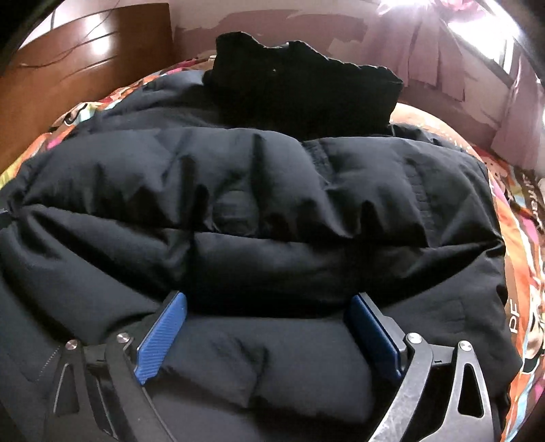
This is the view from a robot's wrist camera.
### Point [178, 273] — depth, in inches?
~3.9 in.

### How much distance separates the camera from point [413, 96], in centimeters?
~53.1 cm.

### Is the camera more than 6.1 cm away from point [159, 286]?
Yes.

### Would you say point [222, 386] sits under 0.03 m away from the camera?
No.

